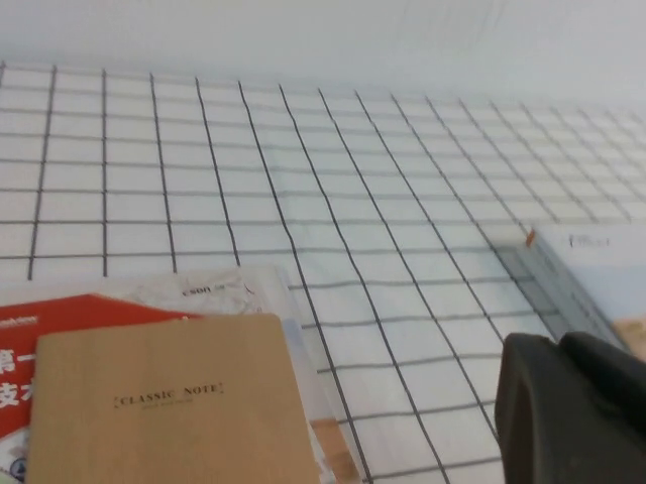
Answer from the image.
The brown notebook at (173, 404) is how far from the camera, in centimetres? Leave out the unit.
33.0
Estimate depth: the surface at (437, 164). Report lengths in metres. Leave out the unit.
0.650
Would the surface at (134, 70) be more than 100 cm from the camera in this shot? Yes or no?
No.
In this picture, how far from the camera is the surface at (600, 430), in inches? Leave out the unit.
3.2
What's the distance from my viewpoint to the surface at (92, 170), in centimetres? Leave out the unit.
52.0
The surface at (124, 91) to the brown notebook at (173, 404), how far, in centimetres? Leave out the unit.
40.4
